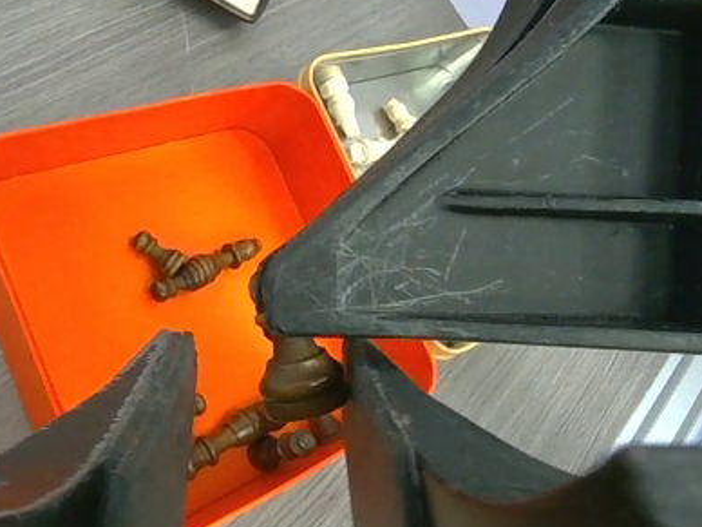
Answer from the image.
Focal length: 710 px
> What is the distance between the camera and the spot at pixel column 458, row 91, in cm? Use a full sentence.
The spot at pixel column 458, row 91 sits 14.3 centimetres from the camera.
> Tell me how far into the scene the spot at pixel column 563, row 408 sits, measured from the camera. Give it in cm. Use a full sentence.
The image puts the spot at pixel column 563, row 408 at a depth of 50.1 centimetres.
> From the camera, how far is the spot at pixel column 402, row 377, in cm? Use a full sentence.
In camera coordinates, the spot at pixel column 402, row 377 has a depth of 11.9 centimetres.
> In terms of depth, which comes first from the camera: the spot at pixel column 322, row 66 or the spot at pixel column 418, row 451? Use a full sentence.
Out of the spot at pixel column 322, row 66 and the spot at pixel column 418, row 451, closest to the camera is the spot at pixel column 418, row 451.
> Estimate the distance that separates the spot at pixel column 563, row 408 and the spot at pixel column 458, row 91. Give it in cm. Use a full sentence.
In the real scene, the spot at pixel column 563, row 408 and the spot at pixel column 458, row 91 are separated by 40.1 centimetres, point to point.
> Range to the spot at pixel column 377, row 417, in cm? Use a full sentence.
The camera sees the spot at pixel column 377, row 417 at a depth of 10.0 centimetres.
